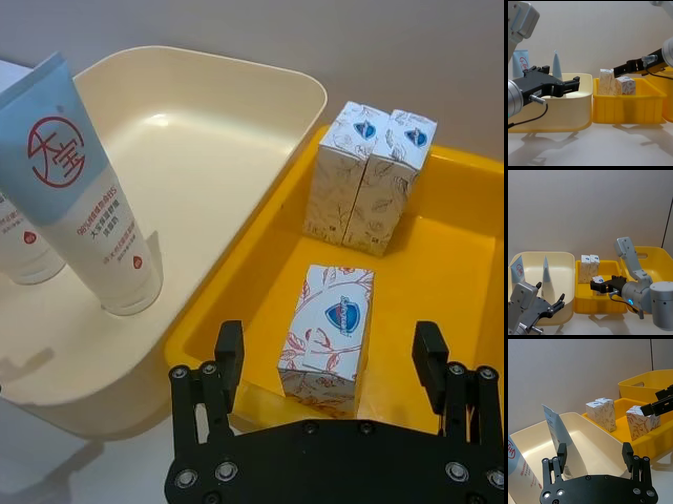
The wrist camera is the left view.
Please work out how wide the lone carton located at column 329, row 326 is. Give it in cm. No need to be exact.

It measures about 4 centimetres.

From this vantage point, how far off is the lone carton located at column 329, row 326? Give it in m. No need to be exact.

The lone carton located at column 329, row 326 sits about 0.19 metres away.

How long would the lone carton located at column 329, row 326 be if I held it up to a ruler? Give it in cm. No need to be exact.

Around 7 centimetres long.

